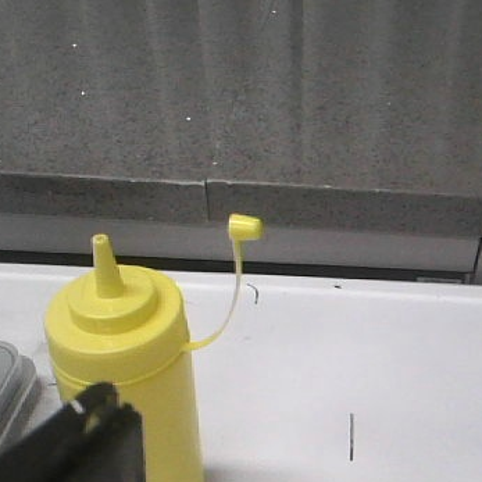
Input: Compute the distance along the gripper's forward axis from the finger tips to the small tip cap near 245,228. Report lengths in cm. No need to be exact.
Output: 15 cm
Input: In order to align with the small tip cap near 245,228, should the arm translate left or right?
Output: left
